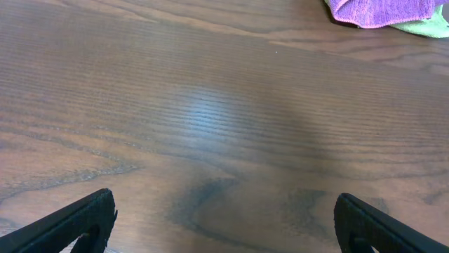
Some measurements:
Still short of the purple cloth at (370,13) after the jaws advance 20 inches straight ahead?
no

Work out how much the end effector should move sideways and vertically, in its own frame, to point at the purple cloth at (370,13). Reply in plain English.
In gripper coordinates, pointing the fingers straight at the purple cloth at (370,13) calls for a shift of 7.9 inches right and 3.2 inches up.

